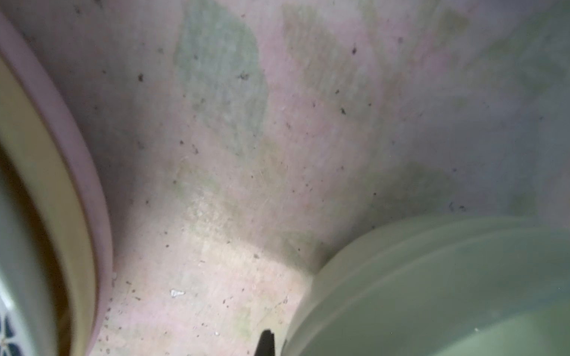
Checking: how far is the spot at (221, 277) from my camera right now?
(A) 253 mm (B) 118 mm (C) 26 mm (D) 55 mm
(B)
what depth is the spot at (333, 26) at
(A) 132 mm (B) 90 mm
(B)
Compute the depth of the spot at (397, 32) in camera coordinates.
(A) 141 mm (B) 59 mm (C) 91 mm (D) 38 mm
(C)
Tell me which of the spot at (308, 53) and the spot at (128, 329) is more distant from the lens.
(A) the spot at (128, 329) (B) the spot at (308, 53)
(A)
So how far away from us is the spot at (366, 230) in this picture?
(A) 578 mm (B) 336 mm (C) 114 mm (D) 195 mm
(C)
